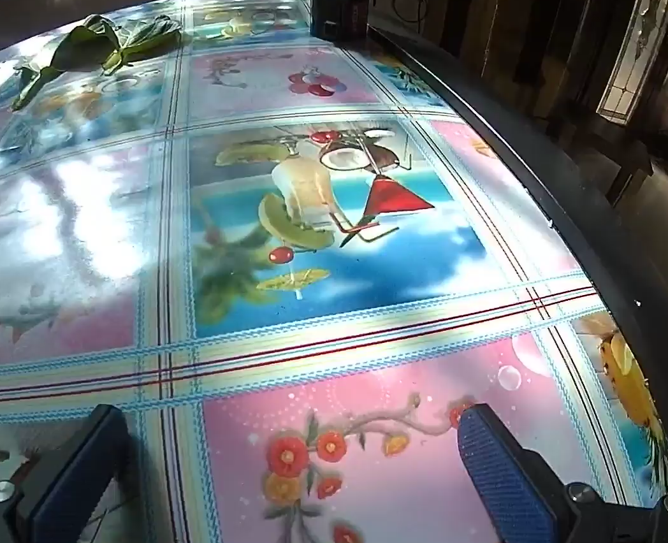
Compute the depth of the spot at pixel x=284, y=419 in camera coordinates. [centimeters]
I'd estimate 10.3 cm.

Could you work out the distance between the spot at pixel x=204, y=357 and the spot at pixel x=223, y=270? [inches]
It comes to 1.4 in.

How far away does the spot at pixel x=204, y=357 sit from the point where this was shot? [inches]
It's 4.5 in away.

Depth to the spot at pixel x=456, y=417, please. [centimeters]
Roughly 10.9 cm from the viewpoint.

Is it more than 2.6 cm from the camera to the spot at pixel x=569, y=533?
Yes.

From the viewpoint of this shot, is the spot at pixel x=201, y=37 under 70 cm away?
Yes.

